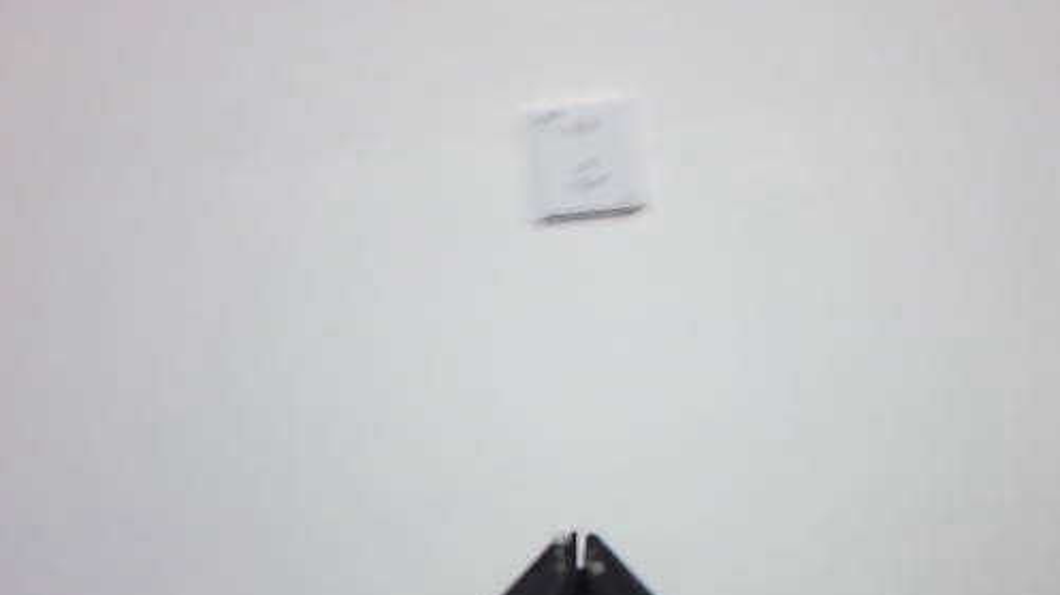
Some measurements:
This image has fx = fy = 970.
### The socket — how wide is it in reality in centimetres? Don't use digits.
Ten centimetres

